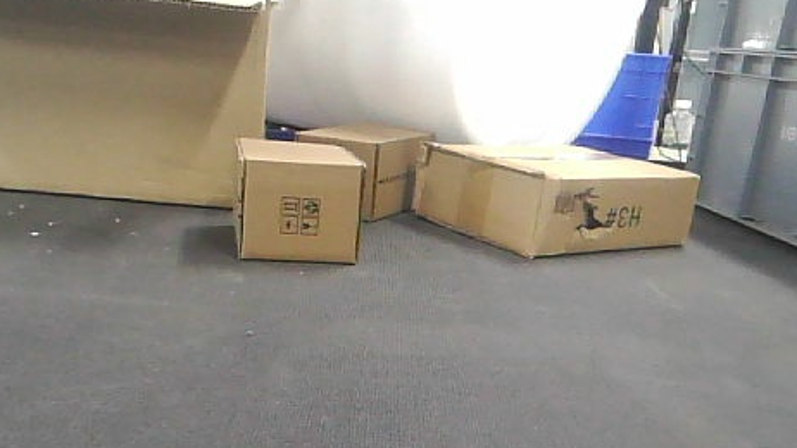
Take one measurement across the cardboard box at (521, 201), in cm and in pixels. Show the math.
True size ≈ 32.3 cm
Endpoints: (414, 200), (694, 204)
Size in the image = √((694 - 414)² + (204 - 200)²) = 280 px
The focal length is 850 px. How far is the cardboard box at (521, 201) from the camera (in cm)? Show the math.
Depth = focal length × true size / size in the image = 850 × 32.3 / 280 = 98.1 cm
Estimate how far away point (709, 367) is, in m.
0.630
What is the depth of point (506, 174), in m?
0.926
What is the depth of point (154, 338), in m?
0.593
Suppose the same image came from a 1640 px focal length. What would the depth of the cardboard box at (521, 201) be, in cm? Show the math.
Depth = focal length × true size / size in the image = 1640 × 32.3 / 280 = 189.2 cm
